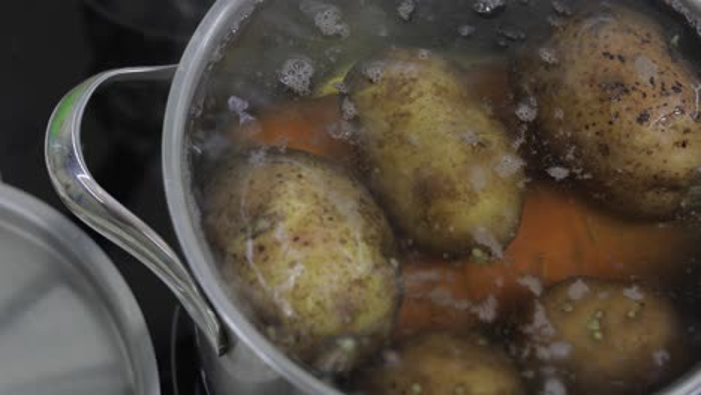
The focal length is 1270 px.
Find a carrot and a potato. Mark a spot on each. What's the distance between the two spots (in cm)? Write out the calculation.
Carrot: pixel (542, 261), depth ≈ 46.4 cm
Potato: pixel (306, 255), depth ≈ 44.3 cm
Offset in the image plane ≈ 8.6 cm
Depth offset = 46.4 − 44.3 = 2.1 cm
Straight-line distance = √(offset in the image plane² + depth offset²) = √(8.6² + 2.1²) = 8.9 cm
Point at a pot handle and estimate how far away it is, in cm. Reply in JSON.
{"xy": [111, 210], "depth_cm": 45.3}
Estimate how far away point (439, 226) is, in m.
0.463
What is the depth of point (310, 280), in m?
0.442
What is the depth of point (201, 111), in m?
0.467
